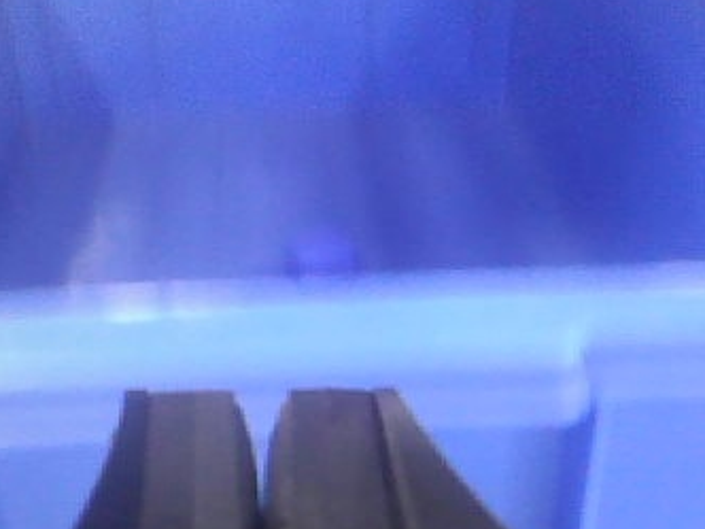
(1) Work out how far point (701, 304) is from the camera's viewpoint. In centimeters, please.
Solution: Maybe 21.2cm.
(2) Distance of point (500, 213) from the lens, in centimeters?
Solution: It's about 55.5cm away.
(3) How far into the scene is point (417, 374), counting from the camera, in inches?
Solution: It's roughly 8.2in from the lens.
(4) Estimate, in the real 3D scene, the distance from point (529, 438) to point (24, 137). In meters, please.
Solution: Approximately 0.477m.
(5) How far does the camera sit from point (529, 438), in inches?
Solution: Its depth is about 8.9in.
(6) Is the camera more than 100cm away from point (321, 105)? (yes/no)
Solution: no
